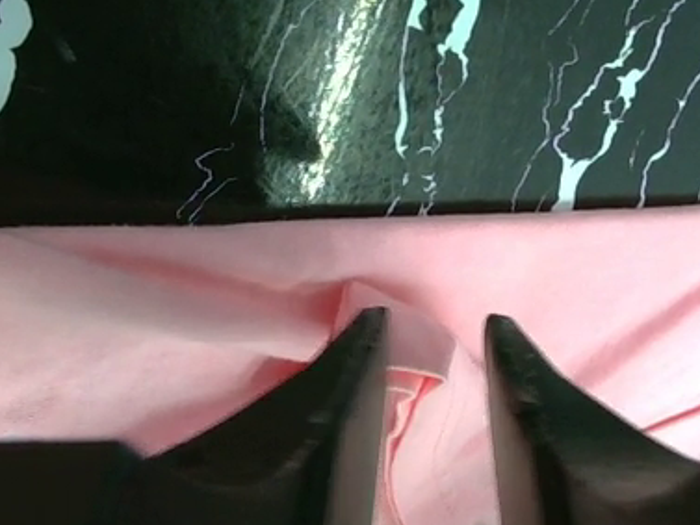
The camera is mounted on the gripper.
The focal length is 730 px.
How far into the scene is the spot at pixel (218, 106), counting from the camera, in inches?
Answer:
About 5 in
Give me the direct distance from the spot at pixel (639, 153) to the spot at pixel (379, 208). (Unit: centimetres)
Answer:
About 9 cm
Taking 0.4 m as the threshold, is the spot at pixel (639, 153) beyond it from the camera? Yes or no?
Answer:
No
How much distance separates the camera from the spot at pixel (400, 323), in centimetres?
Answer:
About 16 cm
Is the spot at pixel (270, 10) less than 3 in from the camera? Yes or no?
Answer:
No
